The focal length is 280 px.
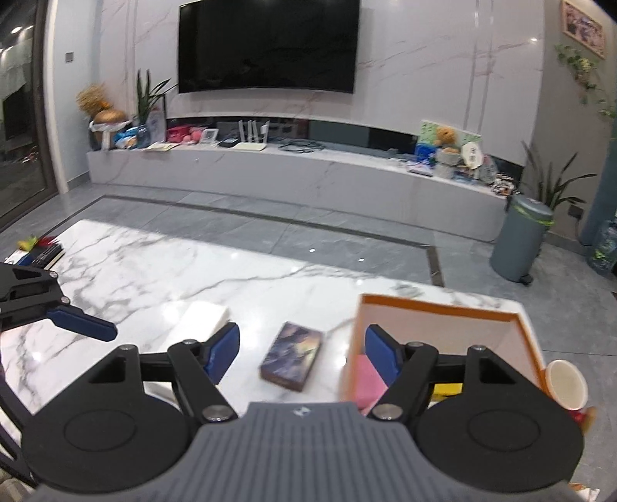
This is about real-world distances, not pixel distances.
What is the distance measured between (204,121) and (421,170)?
5.069ft

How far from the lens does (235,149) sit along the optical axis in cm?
166.8

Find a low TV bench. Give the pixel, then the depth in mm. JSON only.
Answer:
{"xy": [292, 173], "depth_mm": 1648}

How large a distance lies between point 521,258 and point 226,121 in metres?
2.016

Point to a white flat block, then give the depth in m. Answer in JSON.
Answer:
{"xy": [198, 320], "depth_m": 0.376}

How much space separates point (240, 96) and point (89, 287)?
5.513 ft

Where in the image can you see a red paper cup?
(567, 384)

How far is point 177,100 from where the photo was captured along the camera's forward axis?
5.864 feet

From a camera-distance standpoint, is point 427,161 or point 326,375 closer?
point 326,375

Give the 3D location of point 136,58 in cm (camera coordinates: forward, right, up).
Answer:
(162.7, -136.1, 160.2)

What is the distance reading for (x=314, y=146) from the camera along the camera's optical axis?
1756mm

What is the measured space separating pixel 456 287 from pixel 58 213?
2.648 m

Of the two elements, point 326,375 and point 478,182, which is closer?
point 326,375

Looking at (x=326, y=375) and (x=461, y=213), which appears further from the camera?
(x=461, y=213)

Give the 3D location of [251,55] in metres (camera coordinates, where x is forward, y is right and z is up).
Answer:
(1.441, -0.318, 1.236)

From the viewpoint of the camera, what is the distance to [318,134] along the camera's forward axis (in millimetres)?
1773

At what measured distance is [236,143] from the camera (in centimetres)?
177.0

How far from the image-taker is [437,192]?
1472 mm

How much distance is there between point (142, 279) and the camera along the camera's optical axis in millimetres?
481

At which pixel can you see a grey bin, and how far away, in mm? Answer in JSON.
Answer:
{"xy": [520, 239], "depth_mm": 1101}

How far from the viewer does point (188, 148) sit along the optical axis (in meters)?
1.747
